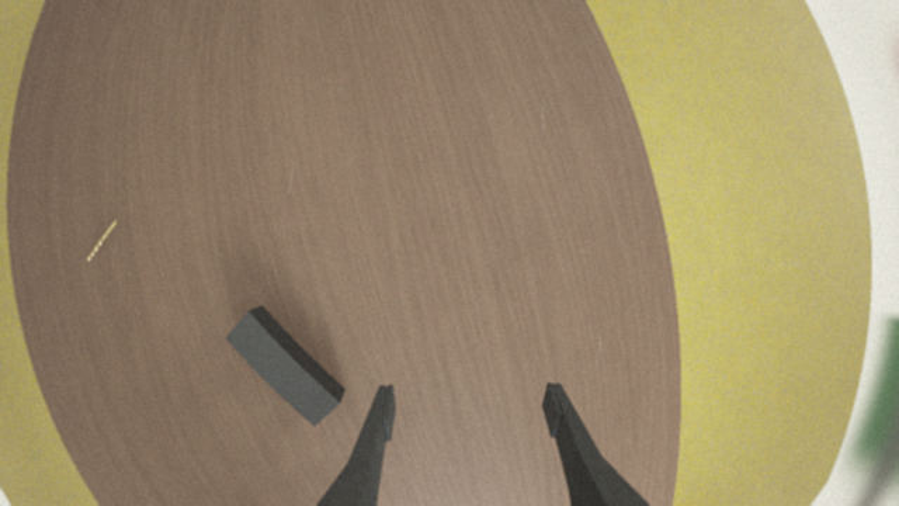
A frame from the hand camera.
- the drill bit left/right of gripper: Left.
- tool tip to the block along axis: 42 millimeters.
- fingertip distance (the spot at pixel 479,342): 87 millimeters.
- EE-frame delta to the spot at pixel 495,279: 22 millimeters right, then 11 millimeters up, then 97 millimeters forward.
